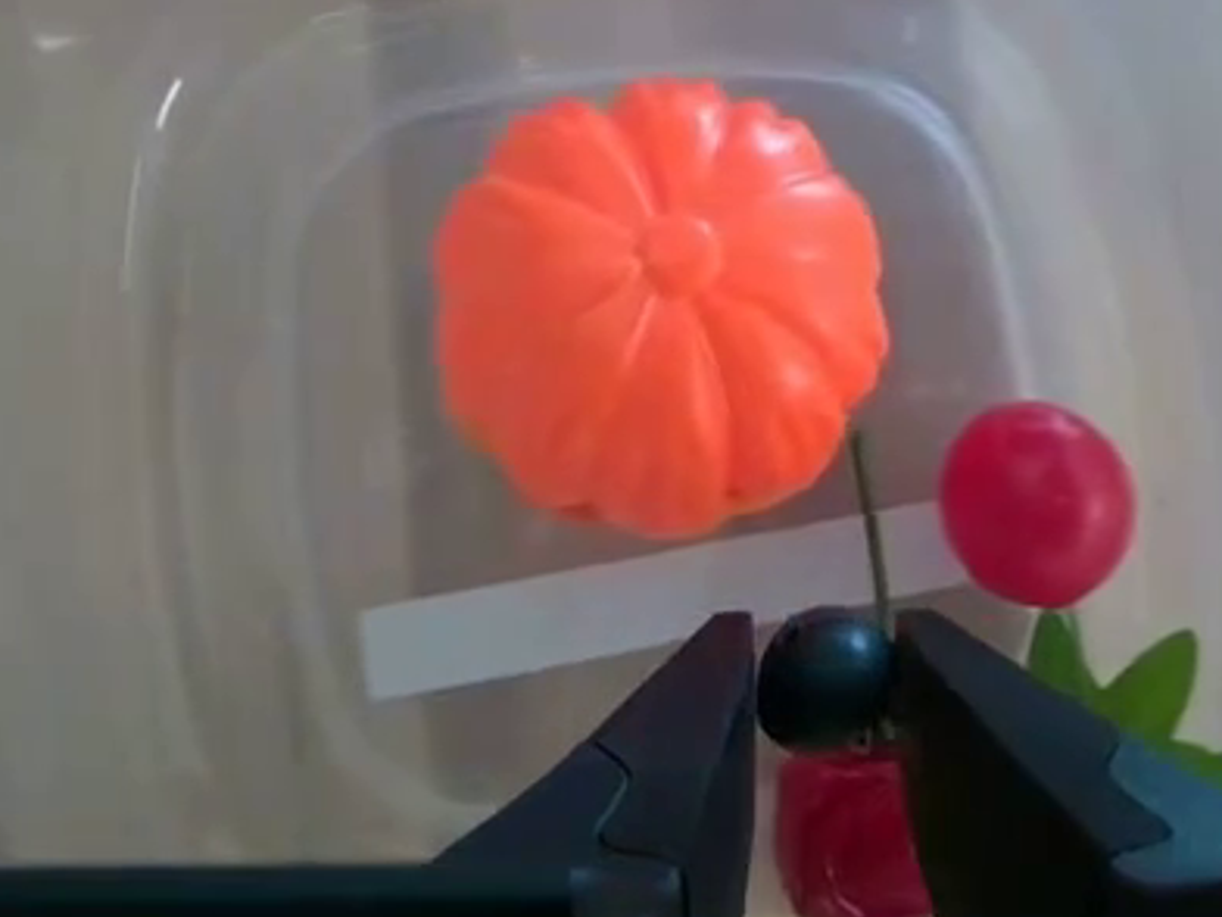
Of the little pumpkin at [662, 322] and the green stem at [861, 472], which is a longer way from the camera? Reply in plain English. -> When the little pumpkin at [662, 322] and the green stem at [861, 472] are compared by camera distance, the farther is the green stem.
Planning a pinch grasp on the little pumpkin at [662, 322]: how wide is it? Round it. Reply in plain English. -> The little pumpkin at [662, 322] measures 5 centimeters across.
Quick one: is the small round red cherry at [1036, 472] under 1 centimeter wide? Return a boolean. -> False
